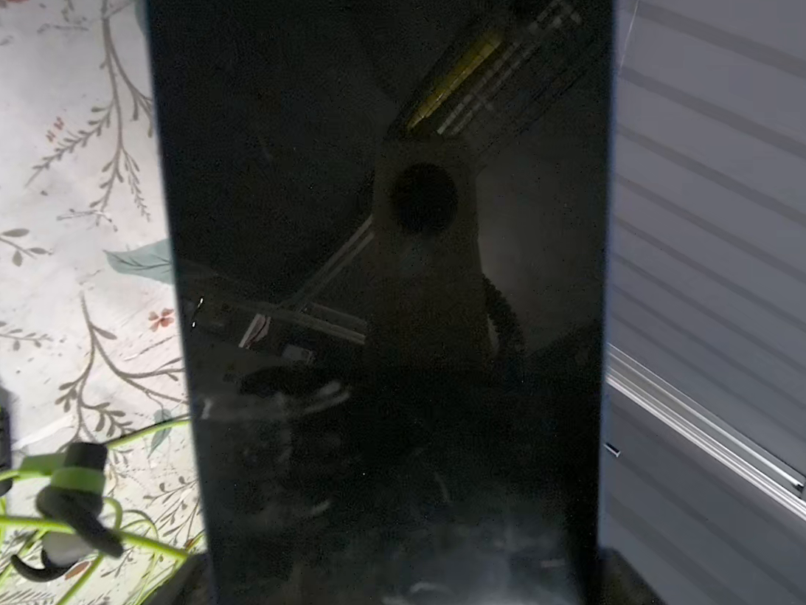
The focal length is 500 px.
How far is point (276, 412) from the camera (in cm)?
8.0
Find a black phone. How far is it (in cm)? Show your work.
Location: (416, 287)
Opposite edges: (181, 306), (603, 306)
Apparent span = 603 - 181 = 422 px
Actual span ~ 6.4 cm
Depth = focal length * actual span / apparent span = 500 * 6.4 / 422 = 7.6 cm
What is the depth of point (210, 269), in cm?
7.6
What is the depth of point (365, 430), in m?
0.080
